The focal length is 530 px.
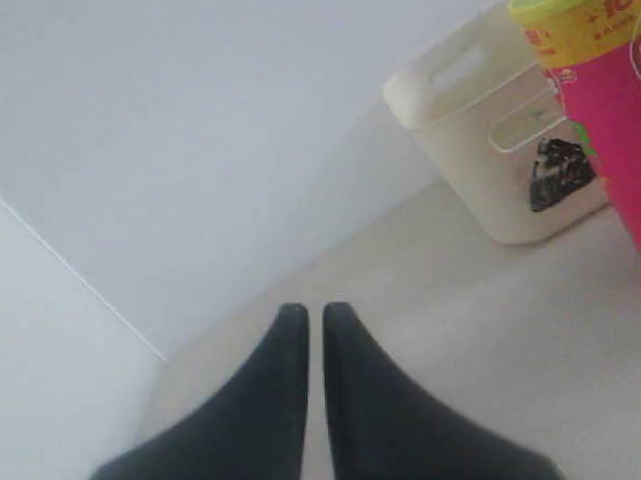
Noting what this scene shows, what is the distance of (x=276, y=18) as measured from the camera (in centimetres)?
61.0

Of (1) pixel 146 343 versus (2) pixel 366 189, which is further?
(1) pixel 146 343

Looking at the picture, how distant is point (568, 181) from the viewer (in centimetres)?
44.3

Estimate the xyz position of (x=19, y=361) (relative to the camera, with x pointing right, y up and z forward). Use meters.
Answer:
(-0.373, -0.150, 0.665)

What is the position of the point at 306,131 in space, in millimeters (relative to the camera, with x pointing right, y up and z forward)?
(-19, 141, 679)

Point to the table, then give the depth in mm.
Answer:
(459, 340), 435 mm

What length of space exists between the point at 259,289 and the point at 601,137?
1.899 feet

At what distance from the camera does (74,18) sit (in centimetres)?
62.1

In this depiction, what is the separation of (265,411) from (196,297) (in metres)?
0.772

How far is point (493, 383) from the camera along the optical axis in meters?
0.381

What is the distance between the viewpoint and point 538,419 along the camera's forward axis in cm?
34.0

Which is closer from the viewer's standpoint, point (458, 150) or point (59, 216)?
point (458, 150)

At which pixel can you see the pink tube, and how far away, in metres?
[620, 114], 0.279 metres

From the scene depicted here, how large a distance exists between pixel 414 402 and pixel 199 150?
65.9 cm

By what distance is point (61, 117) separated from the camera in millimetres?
683

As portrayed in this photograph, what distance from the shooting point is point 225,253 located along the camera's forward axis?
77.6cm

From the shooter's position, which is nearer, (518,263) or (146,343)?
(518,263)

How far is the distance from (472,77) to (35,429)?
67.2 centimetres

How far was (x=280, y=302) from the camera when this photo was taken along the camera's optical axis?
0.696 meters
